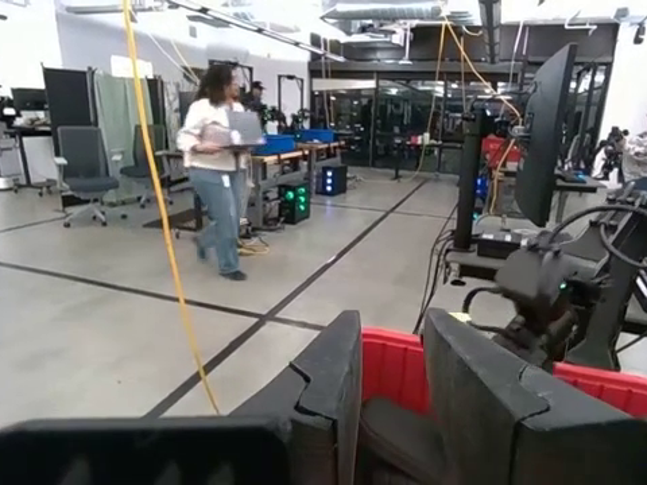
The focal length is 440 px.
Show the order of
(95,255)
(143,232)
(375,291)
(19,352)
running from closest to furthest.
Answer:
(19,352) < (375,291) < (95,255) < (143,232)

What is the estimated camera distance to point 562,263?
0.406 meters

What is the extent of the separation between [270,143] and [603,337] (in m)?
4.782

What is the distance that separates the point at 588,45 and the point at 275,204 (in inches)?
168.62

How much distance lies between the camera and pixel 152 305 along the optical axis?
3.156 m

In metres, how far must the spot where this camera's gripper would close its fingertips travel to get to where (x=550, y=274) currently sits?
0.354

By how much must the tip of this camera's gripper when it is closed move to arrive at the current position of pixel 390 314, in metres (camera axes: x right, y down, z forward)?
(0.467, 0.497, 3.000)

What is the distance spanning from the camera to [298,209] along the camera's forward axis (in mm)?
5458

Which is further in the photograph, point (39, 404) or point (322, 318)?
point (322, 318)

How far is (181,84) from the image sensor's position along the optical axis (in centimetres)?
613.3

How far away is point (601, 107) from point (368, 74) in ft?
9.976

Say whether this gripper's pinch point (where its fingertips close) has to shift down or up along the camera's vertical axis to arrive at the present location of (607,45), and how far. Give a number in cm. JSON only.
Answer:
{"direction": "up", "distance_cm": 238.7}

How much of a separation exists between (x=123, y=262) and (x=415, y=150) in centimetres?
433.1

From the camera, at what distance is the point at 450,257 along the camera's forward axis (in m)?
1.219

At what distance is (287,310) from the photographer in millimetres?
3170

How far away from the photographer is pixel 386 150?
6494 mm

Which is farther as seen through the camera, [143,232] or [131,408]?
[143,232]

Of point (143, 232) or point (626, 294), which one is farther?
point (143, 232)

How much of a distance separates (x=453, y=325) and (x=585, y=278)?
44.0 cm

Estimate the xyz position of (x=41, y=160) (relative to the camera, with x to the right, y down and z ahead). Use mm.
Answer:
(-3830, -1111, 6161)

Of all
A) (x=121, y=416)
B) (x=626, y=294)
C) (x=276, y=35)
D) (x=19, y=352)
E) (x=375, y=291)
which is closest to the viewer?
(x=626, y=294)

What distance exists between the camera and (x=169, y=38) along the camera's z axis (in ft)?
19.822

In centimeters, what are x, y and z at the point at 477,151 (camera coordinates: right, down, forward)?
(41.9, -24.7, 115.8)

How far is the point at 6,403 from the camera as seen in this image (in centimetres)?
212.6

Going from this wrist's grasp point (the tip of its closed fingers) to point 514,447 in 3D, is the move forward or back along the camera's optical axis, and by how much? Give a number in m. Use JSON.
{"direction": "back", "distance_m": 0.050}

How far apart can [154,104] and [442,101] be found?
12.827 ft

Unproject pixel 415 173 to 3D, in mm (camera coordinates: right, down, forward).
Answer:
(1427, -1065, 6634)
